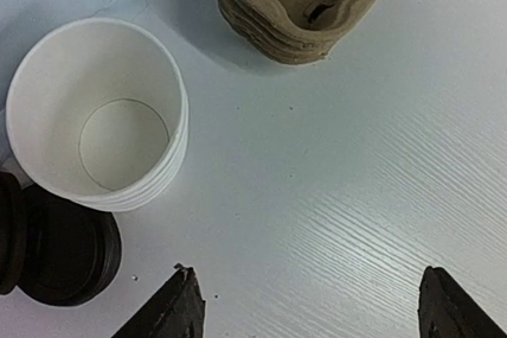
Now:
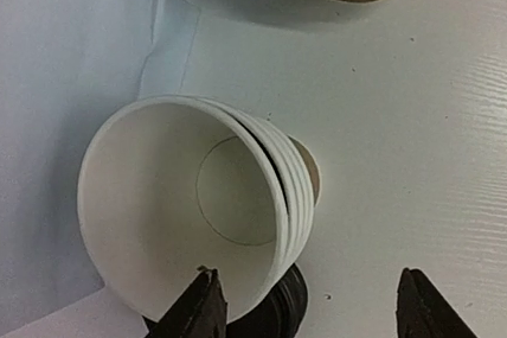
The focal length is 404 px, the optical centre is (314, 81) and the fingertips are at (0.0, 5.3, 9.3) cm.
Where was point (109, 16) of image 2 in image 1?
out of view
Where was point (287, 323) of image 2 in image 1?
[96, 277]
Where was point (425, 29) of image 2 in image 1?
[305, 105]
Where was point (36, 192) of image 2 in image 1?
out of view
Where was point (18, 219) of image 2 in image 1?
out of view
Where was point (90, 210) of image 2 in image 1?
[23, 81]
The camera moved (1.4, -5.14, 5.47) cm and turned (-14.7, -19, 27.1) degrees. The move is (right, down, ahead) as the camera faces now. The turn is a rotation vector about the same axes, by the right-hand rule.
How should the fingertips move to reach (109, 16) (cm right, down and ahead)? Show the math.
In image 1: out of view, so can't triangulate
Depth by eye: about 20.1 cm
Right of the camera: about -11.3 cm
Down from the camera: about -3.6 cm
Offset = (right, down, depth) - fingertips = (-11.3, -3.6, 20.1) - (0.0, 5.3, 9.3) = (-11.3, -8.9, 10.8) cm
Between the fingers? no
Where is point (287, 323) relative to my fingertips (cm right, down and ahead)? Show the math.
In image 1: (96, 277)
Lens distortion: too large to triangulate
Depth by eye: about 22.5 cm
Right of the camera: about -1.7 cm
Down from the camera: about 15.3 cm
Offset = (right, down, depth) - fingertips = (-1.7, 15.3, 22.5) - (0.0, 5.3, 9.3) = (-1.7, 10.0, 13.2) cm
Between the fingers? no
